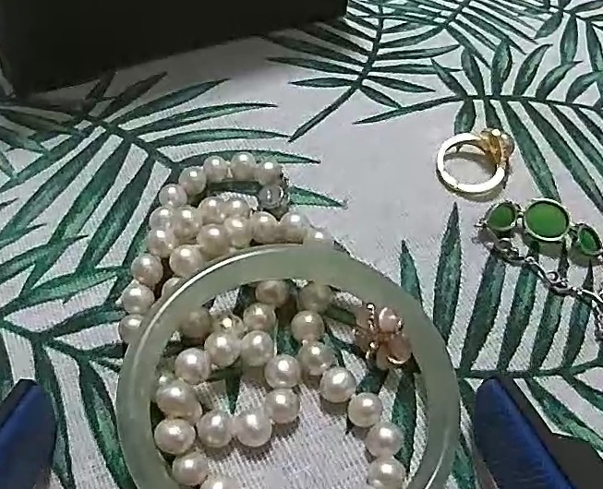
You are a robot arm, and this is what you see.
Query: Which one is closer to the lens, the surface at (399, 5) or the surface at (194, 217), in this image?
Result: surface at (194, 217)
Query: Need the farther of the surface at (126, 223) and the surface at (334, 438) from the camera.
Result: surface at (126, 223)
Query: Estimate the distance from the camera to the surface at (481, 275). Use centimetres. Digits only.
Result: 14.4
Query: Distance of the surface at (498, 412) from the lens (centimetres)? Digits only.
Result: 10.5
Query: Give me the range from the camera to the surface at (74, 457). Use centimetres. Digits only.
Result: 11.0
